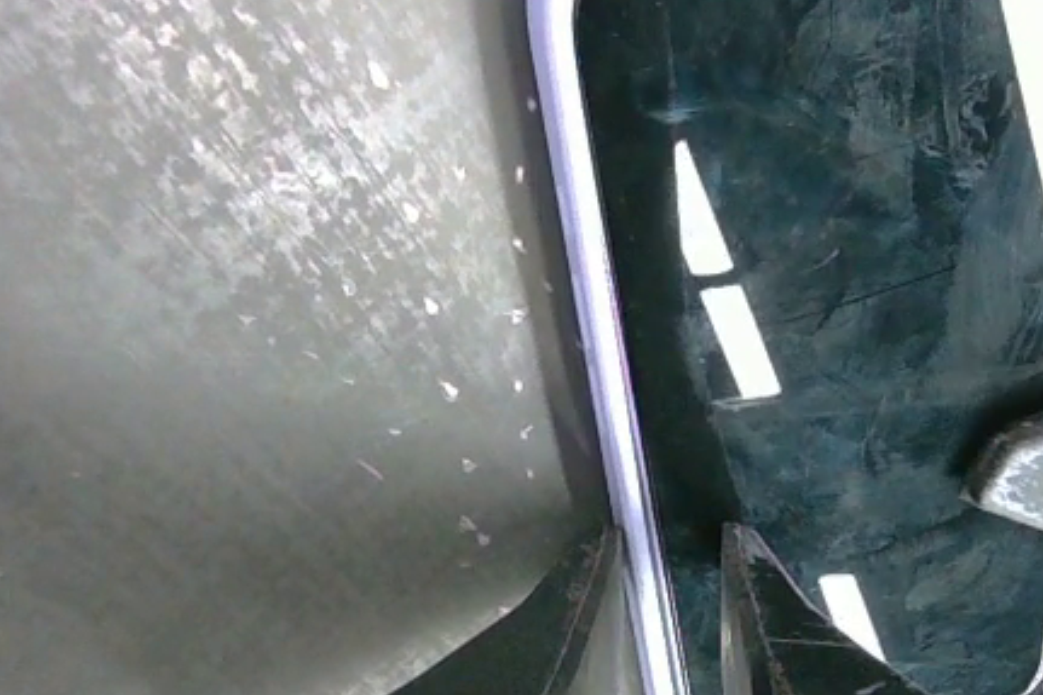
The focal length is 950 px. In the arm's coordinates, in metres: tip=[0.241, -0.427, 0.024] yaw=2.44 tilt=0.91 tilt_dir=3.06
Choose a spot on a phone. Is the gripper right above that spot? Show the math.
Phone: pixel (833, 71)
Where the gripper would land: (665, 551)
Offset right in the picture ≈ 0.014 m
Offset up in the picture ≈ 0.071 m
Picture right, in the arm's axes = (cos(yaw), sin(yaw)) = (cos(2.44), sin(2.44)) = (-0.764, 0.645)
Picture up, in the arm's axes = (-sin(yaw), cos(yaw)) = (-0.645, -0.764)
Move = offset right × picture right + offset up × picture up = 0.014 × (-0.764, 0.645) + 0.071 × (-0.645, -0.764) = (-0.056, -0.045) m
New position = tip + move = (0.241, -0.427) + (-0.056, -0.045) = (0.185, -0.472) m
Length of the move = √((-0.056)² + (-0.045)²) = 0.072 m
Lined up (within 0.02 m)? 0.072 ≥ 0.02, so no
